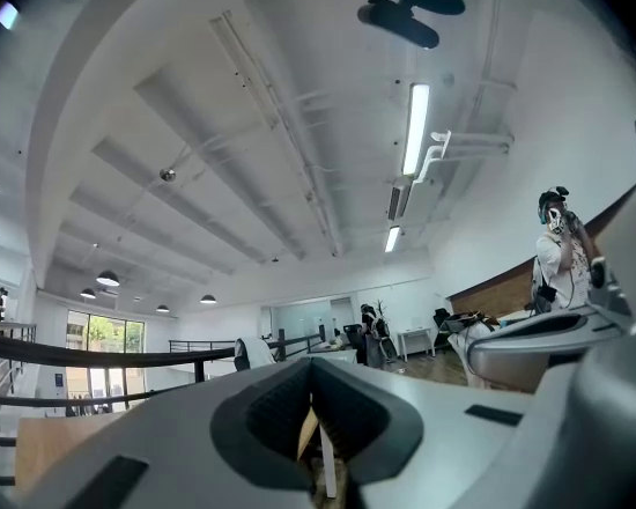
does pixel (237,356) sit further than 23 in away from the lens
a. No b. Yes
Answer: b. Yes
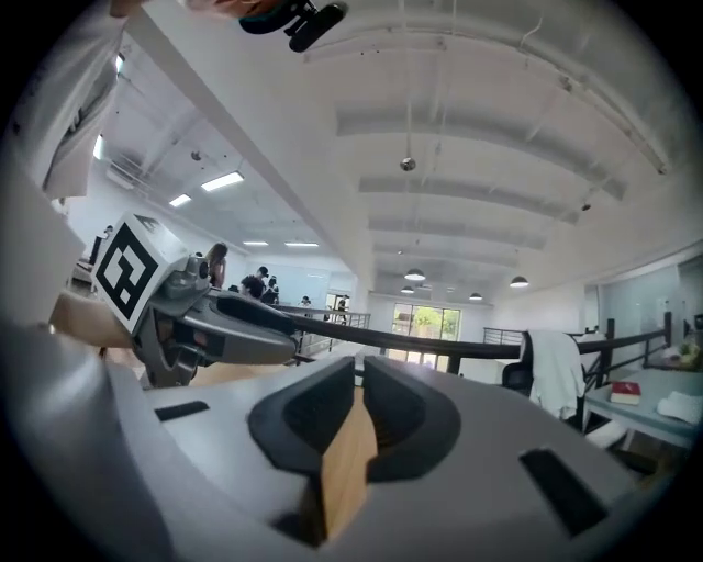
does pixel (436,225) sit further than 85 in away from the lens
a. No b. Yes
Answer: b. Yes
